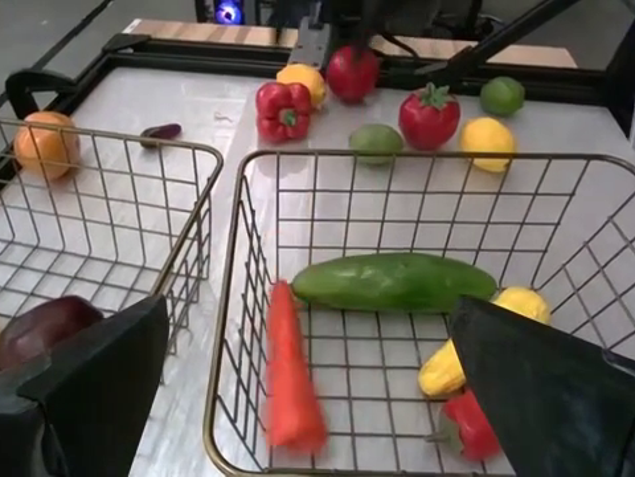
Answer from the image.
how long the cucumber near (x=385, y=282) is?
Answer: 164 millimeters
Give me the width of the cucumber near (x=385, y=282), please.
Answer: 45 millimeters
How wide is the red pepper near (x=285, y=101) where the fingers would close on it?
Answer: 68 millimeters
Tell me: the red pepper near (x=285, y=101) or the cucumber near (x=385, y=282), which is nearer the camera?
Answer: the cucumber
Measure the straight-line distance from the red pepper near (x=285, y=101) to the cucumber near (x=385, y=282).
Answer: 273 millimeters
